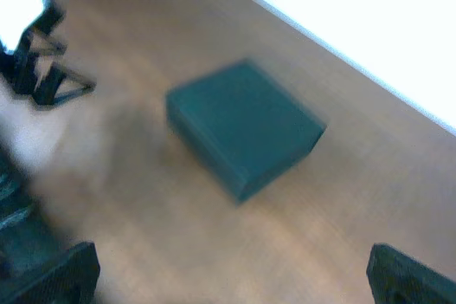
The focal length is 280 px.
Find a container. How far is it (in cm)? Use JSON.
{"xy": [244, 126], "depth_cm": 43.3}
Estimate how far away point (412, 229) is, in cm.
46.6
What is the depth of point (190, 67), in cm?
62.0
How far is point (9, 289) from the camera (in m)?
0.062
